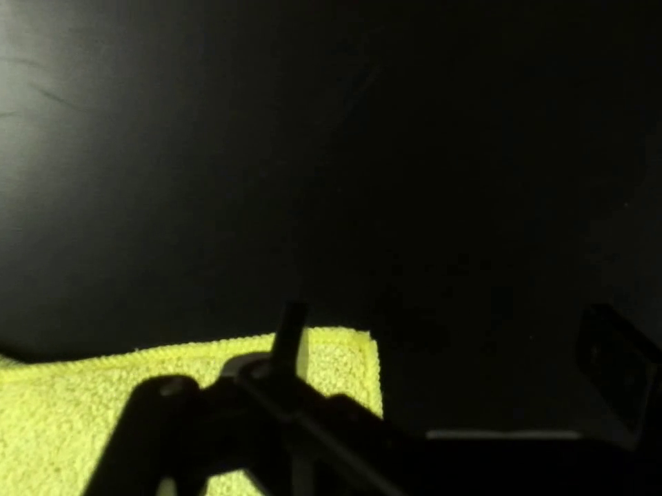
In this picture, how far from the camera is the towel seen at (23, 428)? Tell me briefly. Roughly 19.2cm.
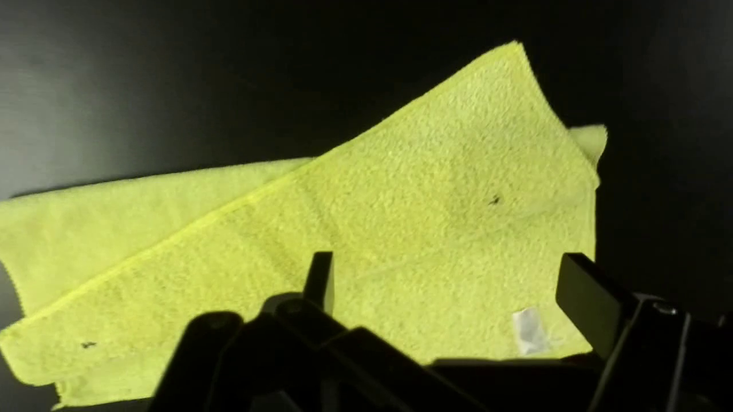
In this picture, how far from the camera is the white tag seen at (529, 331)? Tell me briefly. Roughly 28.2cm.
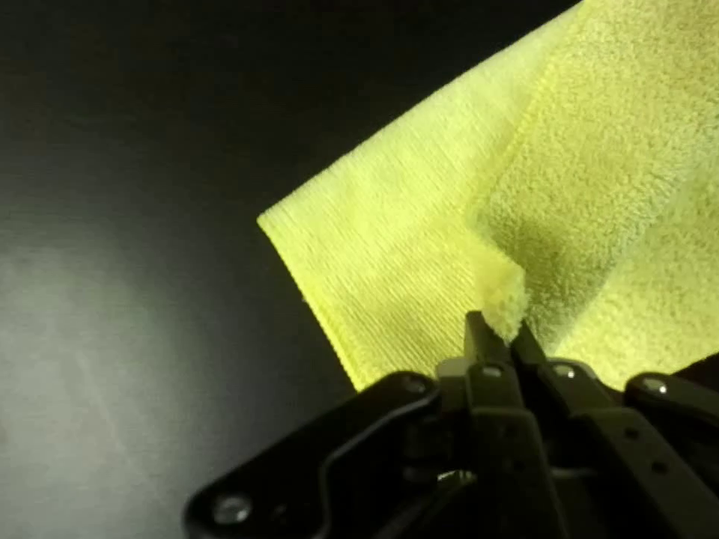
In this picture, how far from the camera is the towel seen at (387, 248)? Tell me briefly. Roughly 20.6cm.
